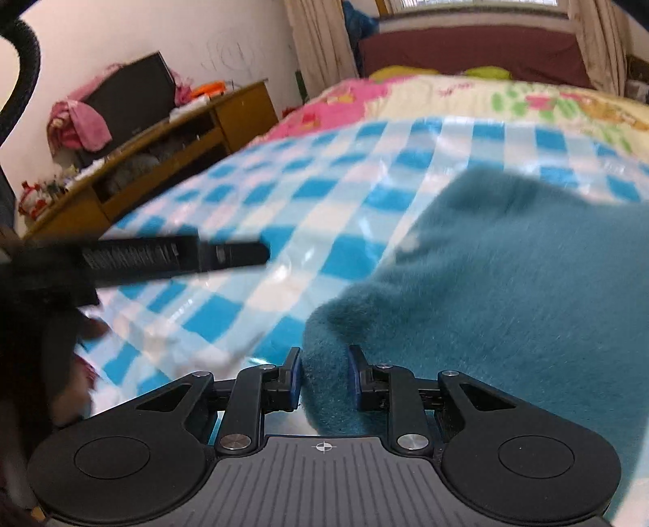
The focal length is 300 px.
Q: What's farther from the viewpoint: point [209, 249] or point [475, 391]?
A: point [209, 249]
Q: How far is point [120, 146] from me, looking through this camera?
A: About 103.9 cm.
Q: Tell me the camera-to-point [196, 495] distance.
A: Estimated at 4.0 cm.
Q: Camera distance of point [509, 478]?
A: Close to 4.1 cm.
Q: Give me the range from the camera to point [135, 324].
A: Its depth is about 32.7 cm.
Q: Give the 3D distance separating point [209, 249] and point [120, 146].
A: I'd say 140.1 cm.
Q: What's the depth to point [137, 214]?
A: Estimated at 55.3 cm.
